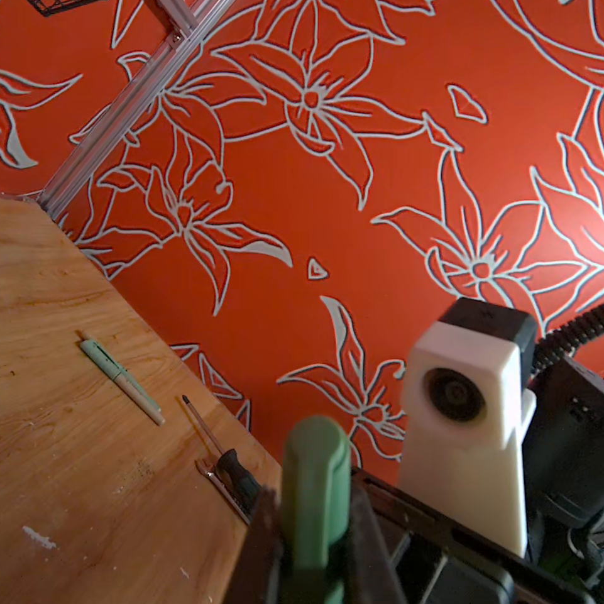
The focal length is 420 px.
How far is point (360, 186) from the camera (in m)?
0.746
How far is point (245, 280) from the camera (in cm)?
77.6
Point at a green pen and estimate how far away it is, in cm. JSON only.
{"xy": [89, 345], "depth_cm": 53.0}
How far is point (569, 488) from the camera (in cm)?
19.7
